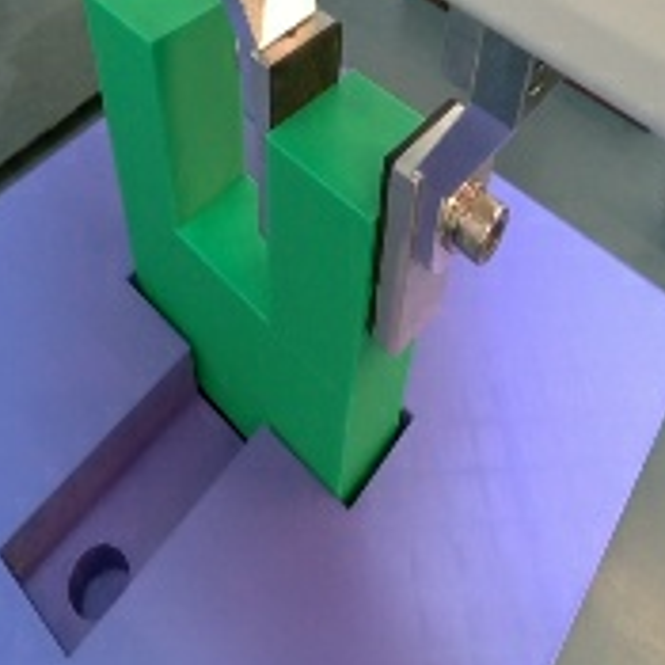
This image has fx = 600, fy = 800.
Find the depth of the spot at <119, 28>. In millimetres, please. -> 158
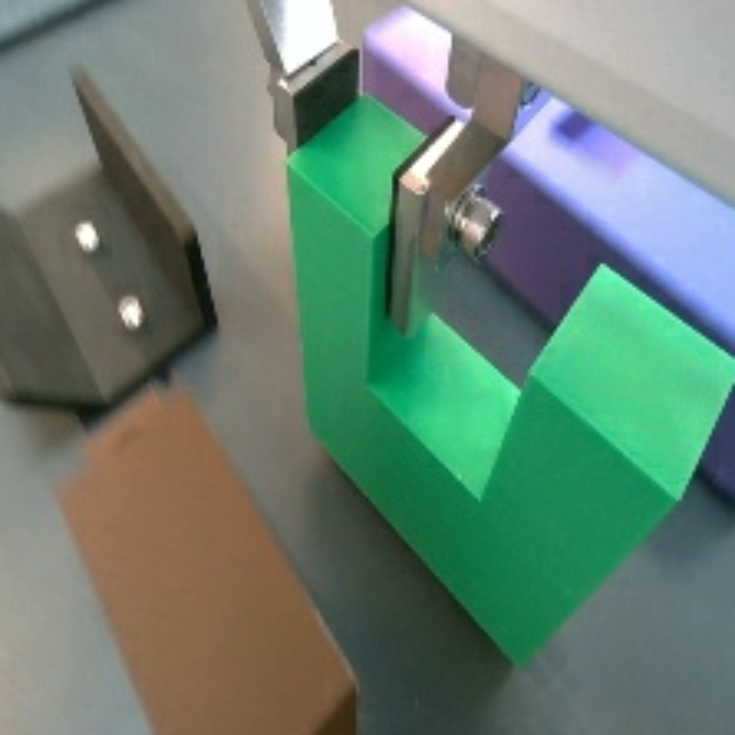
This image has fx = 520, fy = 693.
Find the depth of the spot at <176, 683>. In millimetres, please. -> 84
